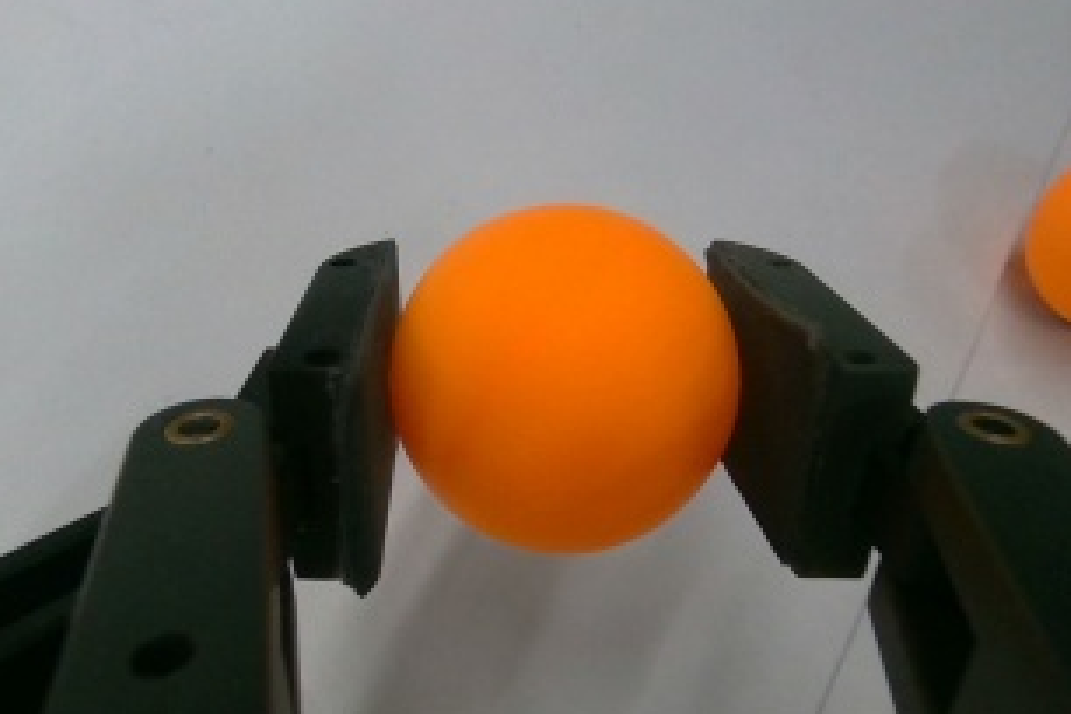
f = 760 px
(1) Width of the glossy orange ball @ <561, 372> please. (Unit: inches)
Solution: 1.6in
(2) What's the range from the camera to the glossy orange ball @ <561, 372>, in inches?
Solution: 3.0in
